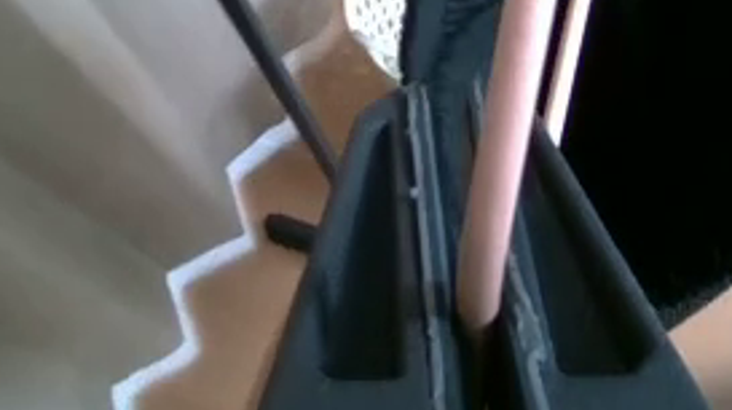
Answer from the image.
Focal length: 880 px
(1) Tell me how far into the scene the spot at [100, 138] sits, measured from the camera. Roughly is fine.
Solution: ~1.0 metres
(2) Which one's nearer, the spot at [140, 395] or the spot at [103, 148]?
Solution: The spot at [103, 148]
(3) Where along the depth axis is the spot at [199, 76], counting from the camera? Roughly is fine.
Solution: ~1.2 metres
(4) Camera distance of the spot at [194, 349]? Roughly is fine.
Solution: ~1.3 metres
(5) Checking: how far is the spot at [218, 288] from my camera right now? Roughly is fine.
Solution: ~1.4 metres
